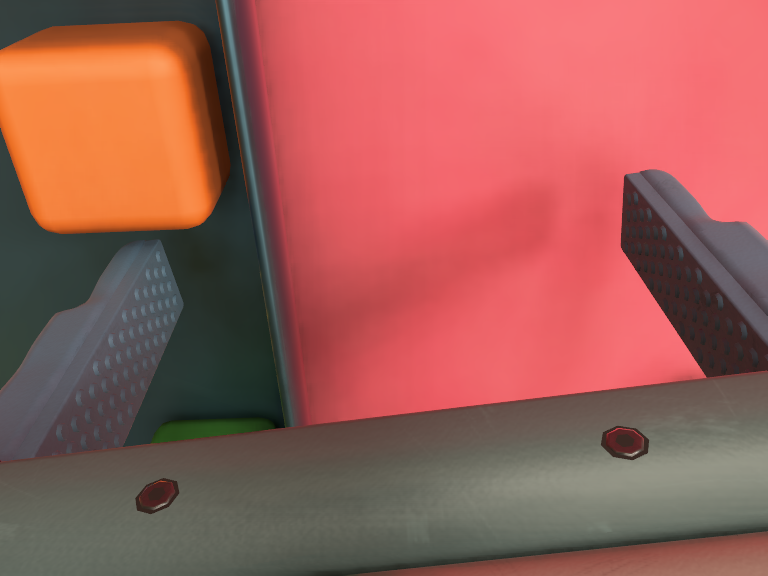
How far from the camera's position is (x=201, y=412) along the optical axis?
0.218 metres

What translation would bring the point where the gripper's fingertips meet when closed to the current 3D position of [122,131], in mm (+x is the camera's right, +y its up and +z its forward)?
(-54, 20, -31)

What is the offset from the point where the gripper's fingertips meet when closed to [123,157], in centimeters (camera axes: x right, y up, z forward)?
(-5.5, 1.5, -2.8)

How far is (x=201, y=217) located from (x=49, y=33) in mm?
49

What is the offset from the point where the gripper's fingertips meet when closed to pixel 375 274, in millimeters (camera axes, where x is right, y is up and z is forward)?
(-5, -7, 30)

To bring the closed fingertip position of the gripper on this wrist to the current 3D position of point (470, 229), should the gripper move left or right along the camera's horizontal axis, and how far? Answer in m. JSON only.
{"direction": "right", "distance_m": 0.022}

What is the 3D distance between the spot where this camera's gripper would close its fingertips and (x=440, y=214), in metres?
0.026

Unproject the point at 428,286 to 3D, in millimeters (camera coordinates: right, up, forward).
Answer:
(13, 0, 196)

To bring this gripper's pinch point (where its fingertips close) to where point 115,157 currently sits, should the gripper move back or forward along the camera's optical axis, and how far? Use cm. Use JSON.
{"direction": "back", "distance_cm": 2.8}

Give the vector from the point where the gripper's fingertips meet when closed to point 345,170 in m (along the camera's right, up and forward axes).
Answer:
(-0.012, 0.020, 0.013)

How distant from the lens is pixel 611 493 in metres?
0.064

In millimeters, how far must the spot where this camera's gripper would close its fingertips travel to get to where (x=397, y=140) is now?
28

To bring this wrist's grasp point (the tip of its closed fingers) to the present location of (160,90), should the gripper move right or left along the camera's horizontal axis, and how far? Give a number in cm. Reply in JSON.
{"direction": "left", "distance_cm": 4.5}

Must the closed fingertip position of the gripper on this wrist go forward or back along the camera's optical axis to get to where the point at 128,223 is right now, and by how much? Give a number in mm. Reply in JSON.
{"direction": "back", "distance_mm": 19}

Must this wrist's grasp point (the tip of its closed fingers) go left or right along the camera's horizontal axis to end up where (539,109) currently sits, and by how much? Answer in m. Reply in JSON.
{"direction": "right", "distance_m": 0.037}

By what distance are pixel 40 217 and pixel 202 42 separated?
0.169ft

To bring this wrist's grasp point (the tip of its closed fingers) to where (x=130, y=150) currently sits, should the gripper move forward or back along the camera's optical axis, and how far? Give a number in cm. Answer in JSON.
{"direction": "back", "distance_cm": 2.9}

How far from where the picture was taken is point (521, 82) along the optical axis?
165 mm

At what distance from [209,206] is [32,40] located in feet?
0.156

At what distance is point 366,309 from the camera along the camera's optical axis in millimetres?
200
